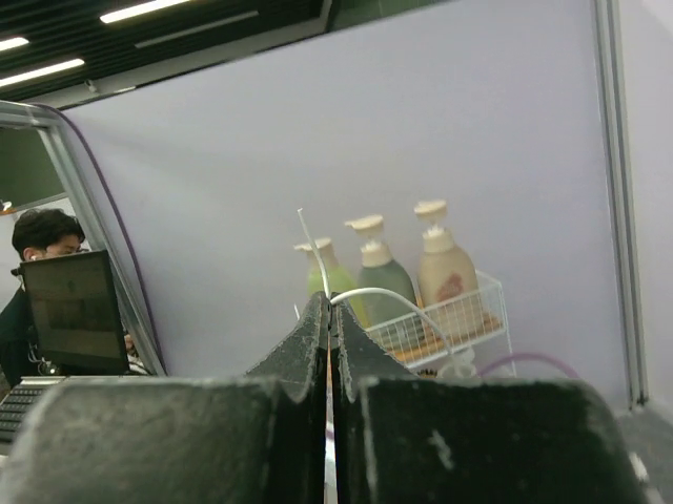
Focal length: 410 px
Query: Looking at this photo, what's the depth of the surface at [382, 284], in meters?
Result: 0.608
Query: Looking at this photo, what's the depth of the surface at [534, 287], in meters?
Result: 0.860
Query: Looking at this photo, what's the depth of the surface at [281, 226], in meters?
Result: 0.789
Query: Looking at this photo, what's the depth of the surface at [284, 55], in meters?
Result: 0.715
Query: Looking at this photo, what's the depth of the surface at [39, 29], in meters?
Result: 2.791
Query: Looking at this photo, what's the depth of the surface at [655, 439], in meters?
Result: 0.834
